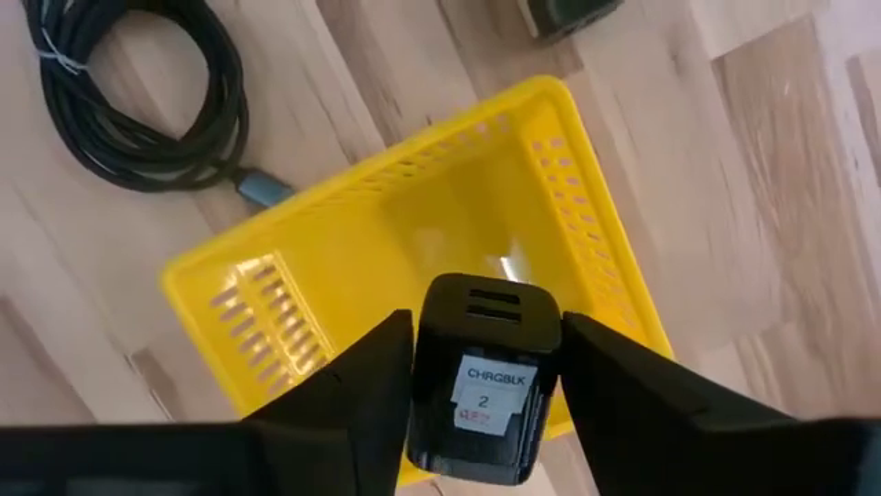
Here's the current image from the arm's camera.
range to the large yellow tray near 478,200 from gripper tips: 99 millimetres
